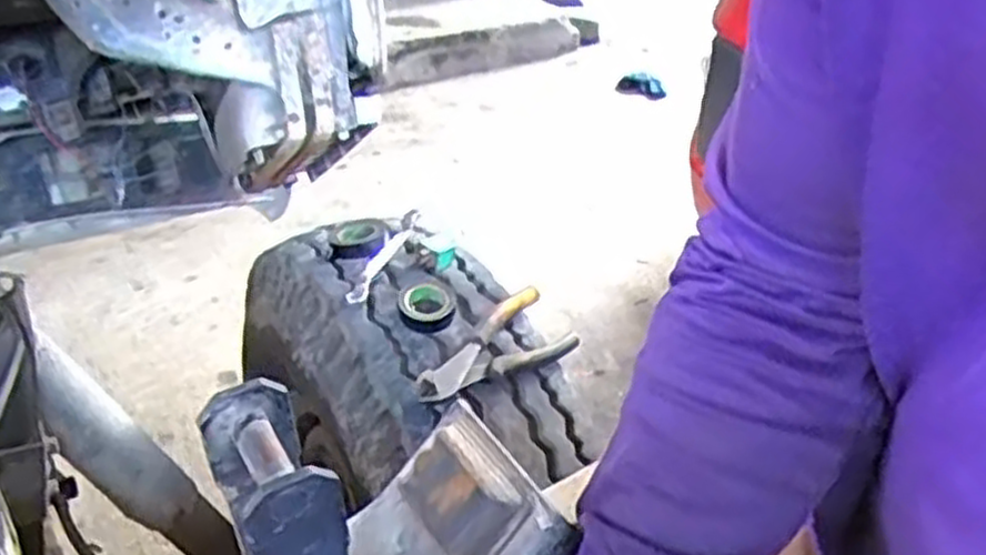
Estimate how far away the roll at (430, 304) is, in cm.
77.5
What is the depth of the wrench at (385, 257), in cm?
84.8
